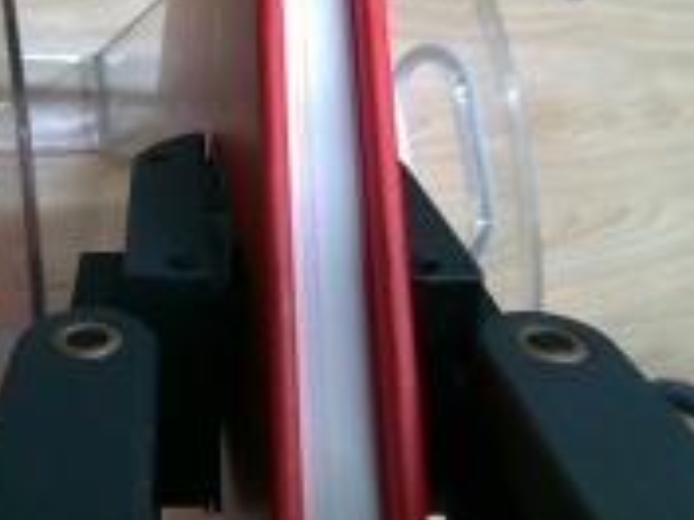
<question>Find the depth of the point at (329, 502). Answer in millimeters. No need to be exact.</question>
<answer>73</answer>
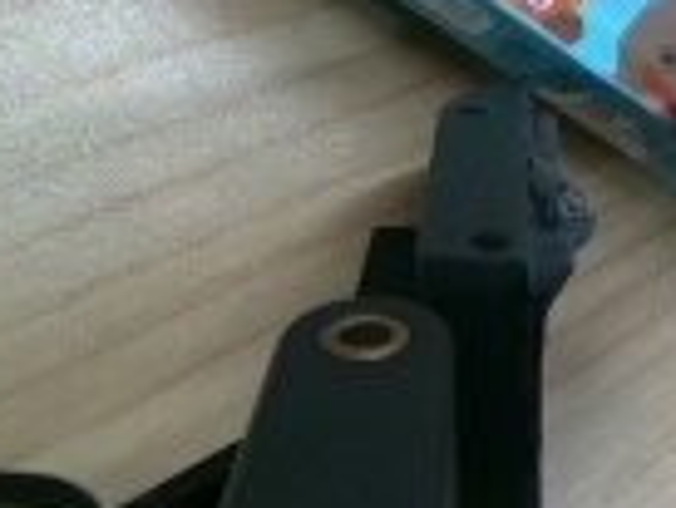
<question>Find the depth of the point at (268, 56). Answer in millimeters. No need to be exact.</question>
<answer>109</answer>
